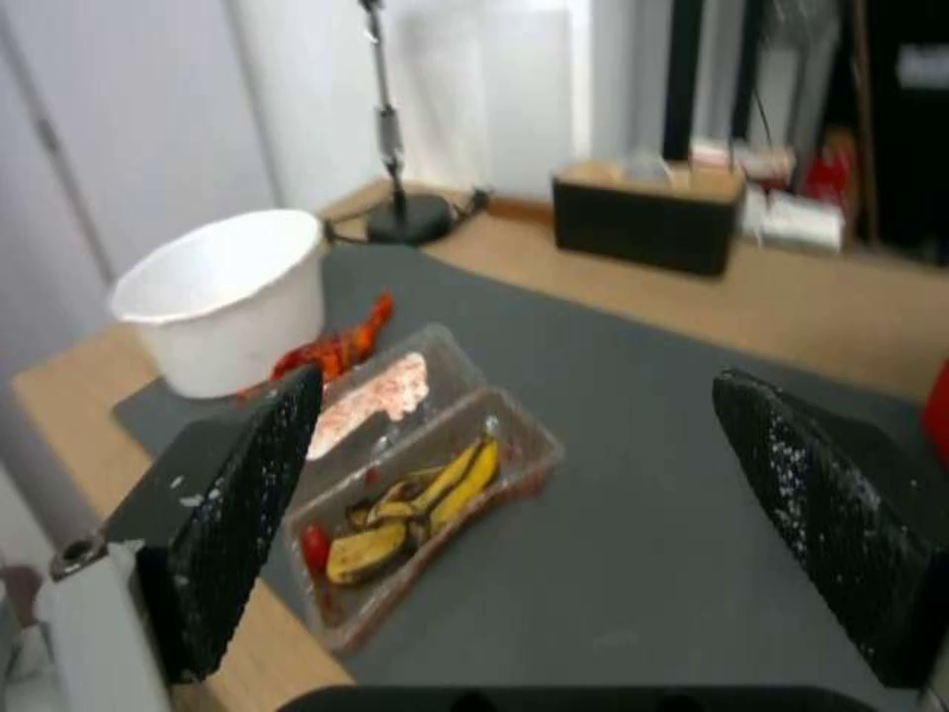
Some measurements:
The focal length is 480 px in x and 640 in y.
Prompt: how long is the black tissue box
A rough figure will do. Answer in a sentence.
Response: I'd guess 0.23 m.

Prompt: Tell me the distance from the viewpoint to the table. A rough figure will do. Tell me briefly.
Response: Somewhere near 0.58 m.

